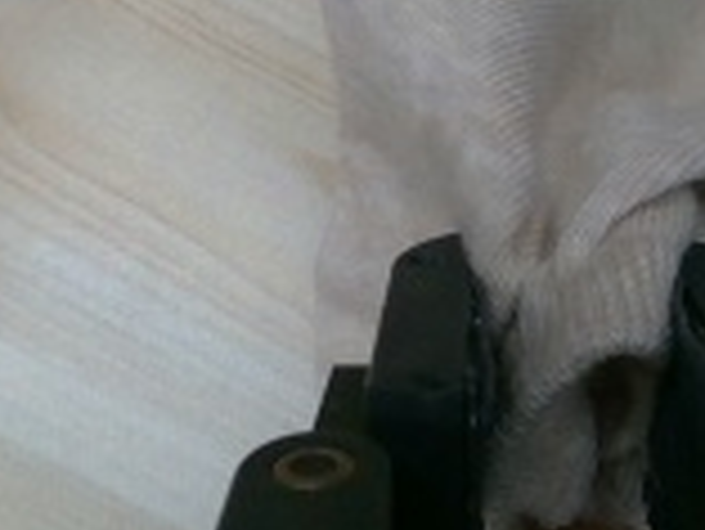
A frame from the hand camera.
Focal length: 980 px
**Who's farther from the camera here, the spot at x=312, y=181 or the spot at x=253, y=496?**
the spot at x=312, y=181

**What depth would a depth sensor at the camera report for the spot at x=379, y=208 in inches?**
5.7 inches

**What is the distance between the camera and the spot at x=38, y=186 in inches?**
7.0 inches

